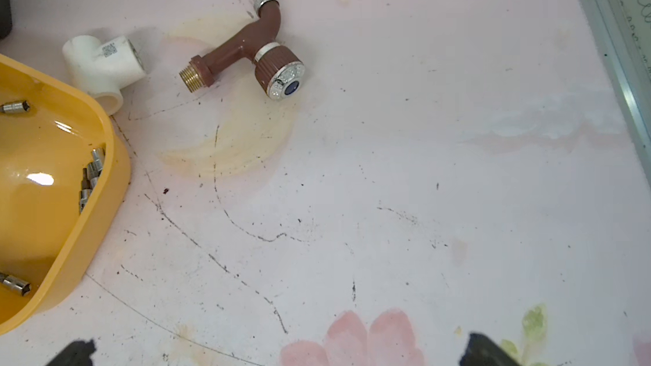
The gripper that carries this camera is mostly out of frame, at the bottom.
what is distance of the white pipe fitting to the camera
About 0.322 m
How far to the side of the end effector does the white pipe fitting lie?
Left: 0.145 m
